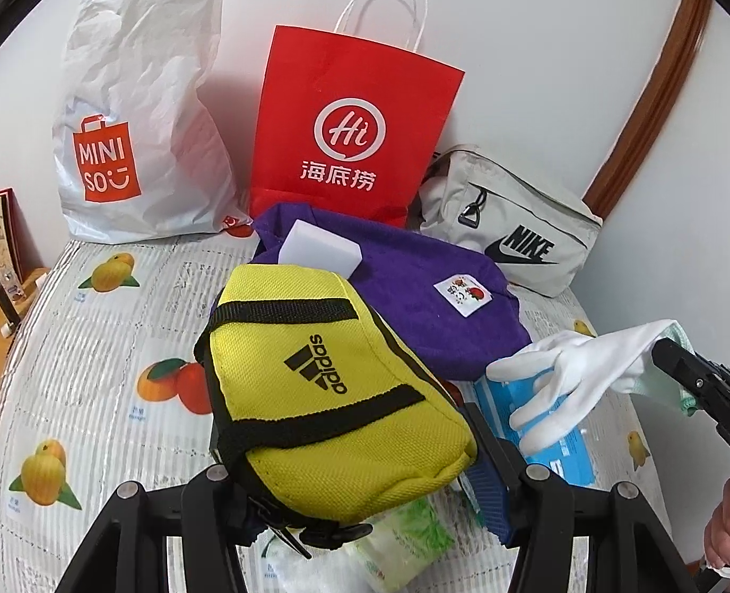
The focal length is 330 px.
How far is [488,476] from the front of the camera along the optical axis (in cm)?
7.6

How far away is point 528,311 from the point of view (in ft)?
1.580

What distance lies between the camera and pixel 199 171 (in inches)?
12.58

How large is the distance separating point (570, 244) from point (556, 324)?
146mm

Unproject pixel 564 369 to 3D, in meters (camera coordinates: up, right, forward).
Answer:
(-0.040, 0.116, 0.161)

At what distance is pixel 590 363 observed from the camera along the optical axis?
0.498 feet

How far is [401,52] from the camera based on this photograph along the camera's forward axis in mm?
292

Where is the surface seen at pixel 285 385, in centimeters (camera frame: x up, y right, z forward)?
(-2.6, -2.4, 9.1)

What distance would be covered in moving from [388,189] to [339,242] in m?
0.128

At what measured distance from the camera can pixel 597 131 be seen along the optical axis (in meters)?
0.510

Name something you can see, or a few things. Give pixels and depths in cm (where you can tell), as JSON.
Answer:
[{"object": "bench", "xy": [91, 339]}, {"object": "green-print tissue pack", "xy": [409, 540], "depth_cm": 18.5}, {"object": "blue pack", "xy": [574, 463], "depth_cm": 23.5}, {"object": "white glove", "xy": [567, 387], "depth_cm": 15.7}]

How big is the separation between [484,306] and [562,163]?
1.387 ft

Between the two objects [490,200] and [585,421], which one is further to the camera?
[490,200]

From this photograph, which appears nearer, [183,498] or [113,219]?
[183,498]

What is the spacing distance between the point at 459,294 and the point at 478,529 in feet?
0.983

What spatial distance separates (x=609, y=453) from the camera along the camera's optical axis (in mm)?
322

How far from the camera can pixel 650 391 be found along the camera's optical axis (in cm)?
14.4

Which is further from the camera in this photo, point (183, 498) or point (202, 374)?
point (202, 374)
